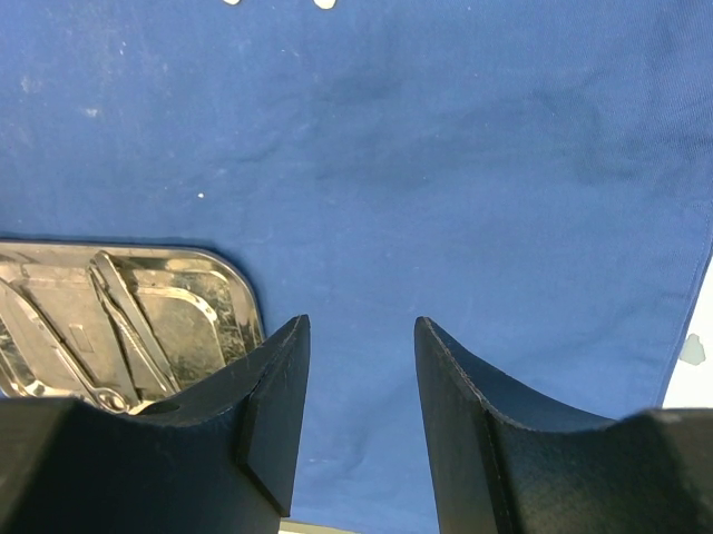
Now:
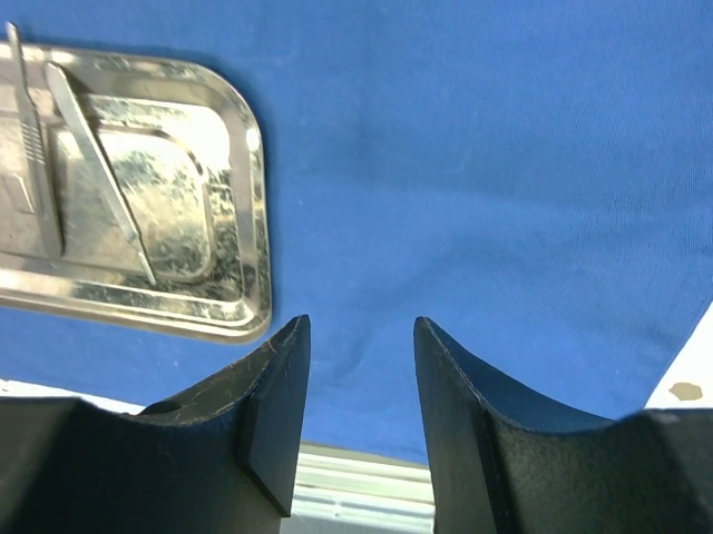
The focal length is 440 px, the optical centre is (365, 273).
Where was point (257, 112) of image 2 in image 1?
[249, 276]
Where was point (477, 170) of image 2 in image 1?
[426, 308]
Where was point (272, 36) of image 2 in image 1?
[253, 225]
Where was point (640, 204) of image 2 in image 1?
[569, 326]
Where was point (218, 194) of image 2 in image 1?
[229, 332]
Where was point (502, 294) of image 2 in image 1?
hidden
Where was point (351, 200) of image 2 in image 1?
[331, 335]
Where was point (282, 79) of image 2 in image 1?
[264, 253]
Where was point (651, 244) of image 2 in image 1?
[589, 356]
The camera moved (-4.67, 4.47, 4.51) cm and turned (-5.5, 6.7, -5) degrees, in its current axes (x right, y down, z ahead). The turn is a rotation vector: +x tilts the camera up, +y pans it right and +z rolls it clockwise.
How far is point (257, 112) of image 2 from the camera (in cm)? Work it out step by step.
Same point in image 1: (249, 276)
Lens distortion: small
Without the rotation = (249, 276) rotated by (5.5, -6.7, 5) degrees = (193, 220)
Parallax in y = 220 - 112 = 108 px
Pixels from centre = 220 - 273 = -53 px
Depth = (focal length × move down - pixels from centre × move ahead) / parallax = (440 × 4.47 - (-53) × 4.51) / 108 = (1966.8 - (-239.03)) / 108 = 2205.83 / 108 = 20.4 cm
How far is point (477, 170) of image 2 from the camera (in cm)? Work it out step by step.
Same point in image 1: (426, 308)
Lens distortion: small
Without the rotation = (426, 308) rotated by (5.5, -6.7, 5) degrees = (373, 268)
Parallax in x = 373 - 477 = -104 px
Pixels from centre = 373 - 365 = 8 px
Depth = (focal length × move right - pixels from centre × move ahead) / parallax = (440 × (-4.67) - 8 × 4.51) / (-104) = (-2054.8 - 36.08) / (-104) = -2090.88 / (-104) = 20.1 cm
